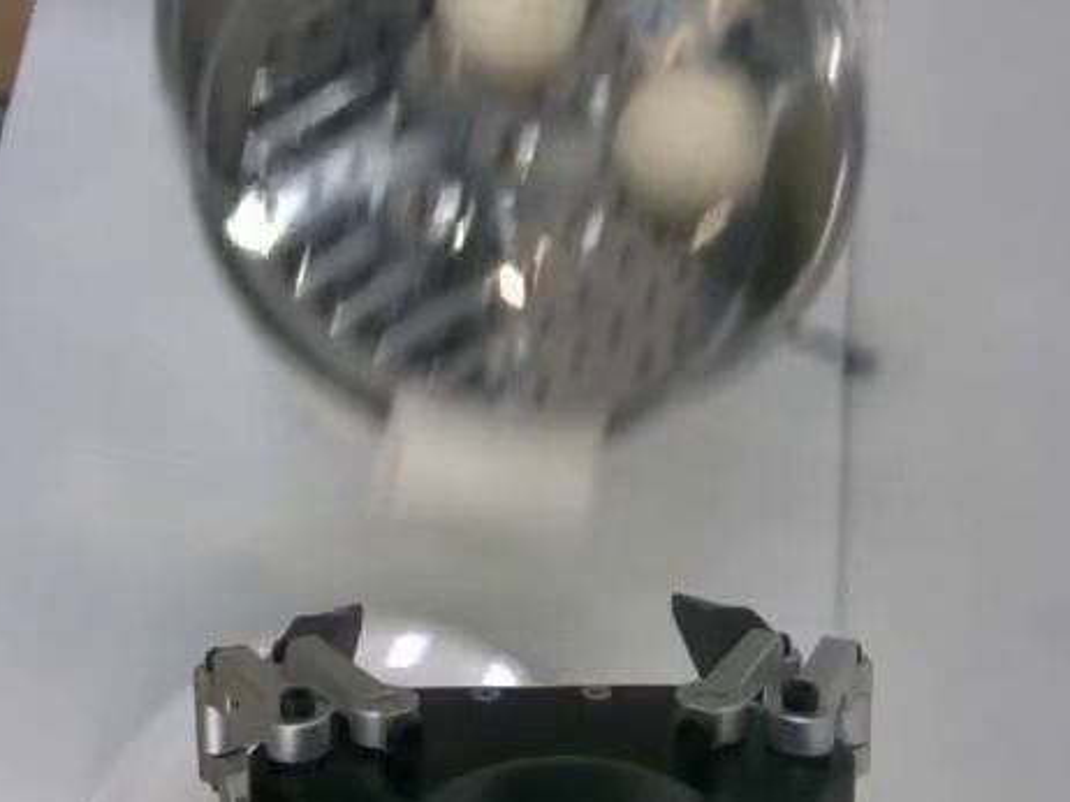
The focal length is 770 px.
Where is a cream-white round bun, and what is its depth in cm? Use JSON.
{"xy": [691, 135], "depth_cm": 36.4}
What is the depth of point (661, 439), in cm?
52.8
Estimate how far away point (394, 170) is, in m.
0.366
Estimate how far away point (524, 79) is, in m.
0.373
